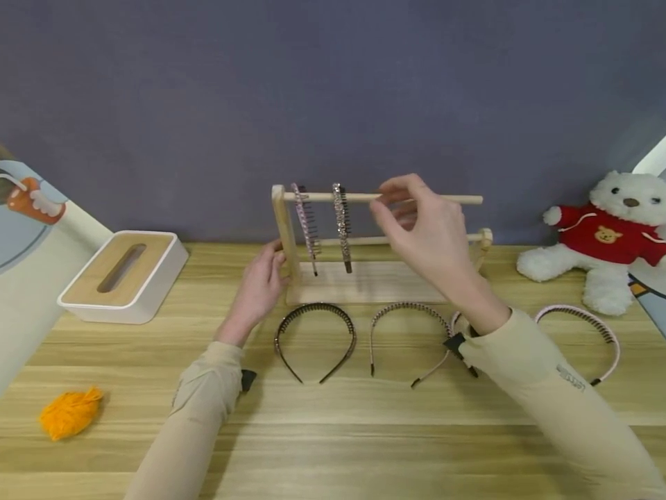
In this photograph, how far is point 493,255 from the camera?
0.627 meters

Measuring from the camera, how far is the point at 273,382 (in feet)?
1.564

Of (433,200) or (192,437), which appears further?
(192,437)

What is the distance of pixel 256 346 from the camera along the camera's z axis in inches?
20.40

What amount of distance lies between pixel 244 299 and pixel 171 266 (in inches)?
10.99

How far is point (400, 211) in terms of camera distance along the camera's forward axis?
0.373 m

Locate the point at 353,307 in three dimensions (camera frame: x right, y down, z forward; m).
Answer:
(0.035, 0.108, 0.550)

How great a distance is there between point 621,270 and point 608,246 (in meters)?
0.054

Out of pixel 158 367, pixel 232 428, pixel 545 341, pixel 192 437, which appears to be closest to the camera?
pixel 545 341

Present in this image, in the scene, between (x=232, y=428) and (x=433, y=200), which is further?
(x=232, y=428)

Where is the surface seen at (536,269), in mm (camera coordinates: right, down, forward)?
(370, 40, 562)

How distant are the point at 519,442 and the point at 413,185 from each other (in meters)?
0.393

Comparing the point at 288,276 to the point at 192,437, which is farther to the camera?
the point at 288,276

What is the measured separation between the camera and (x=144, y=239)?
2.042 feet

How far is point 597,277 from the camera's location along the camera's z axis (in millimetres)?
531

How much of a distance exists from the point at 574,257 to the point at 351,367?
0.459 metres

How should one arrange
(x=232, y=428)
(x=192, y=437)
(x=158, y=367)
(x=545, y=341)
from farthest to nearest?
(x=158, y=367) → (x=232, y=428) → (x=192, y=437) → (x=545, y=341)

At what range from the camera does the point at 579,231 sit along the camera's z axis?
1.823 feet

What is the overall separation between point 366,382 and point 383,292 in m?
0.172

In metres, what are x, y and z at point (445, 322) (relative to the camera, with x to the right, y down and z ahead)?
(0.180, 0.130, 0.507)

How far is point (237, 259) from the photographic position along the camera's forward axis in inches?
26.51

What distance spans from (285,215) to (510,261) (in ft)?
1.499

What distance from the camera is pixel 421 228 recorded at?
0.304 meters
